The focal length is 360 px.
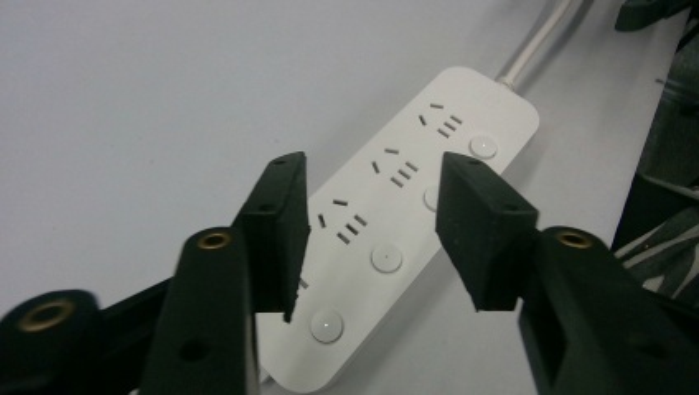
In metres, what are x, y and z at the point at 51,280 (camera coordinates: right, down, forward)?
(-0.172, 0.048, 0.205)

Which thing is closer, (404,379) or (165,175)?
(404,379)

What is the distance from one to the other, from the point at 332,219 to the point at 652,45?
0.286m

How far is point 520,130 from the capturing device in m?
0.203

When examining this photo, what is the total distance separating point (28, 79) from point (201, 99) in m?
0.142

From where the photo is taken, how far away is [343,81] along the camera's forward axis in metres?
0.264

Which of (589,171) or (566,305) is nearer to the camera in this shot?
(566,305)

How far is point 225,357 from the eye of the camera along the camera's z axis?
50 mm

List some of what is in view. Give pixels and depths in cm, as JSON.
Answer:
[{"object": "power strip", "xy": [462, 124], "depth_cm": 20.6}]

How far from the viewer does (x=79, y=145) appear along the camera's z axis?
0.246 m

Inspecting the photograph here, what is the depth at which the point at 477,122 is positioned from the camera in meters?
0.206

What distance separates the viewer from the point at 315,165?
233 millimetres

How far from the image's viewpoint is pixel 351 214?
184 mm

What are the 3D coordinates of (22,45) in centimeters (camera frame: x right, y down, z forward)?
(-26.8, -12.5, 29.1)

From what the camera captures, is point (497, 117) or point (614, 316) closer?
point (614, 316)

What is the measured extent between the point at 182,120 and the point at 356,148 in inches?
4.96

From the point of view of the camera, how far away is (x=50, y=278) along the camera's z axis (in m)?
0.205

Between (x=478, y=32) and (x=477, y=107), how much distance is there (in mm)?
110
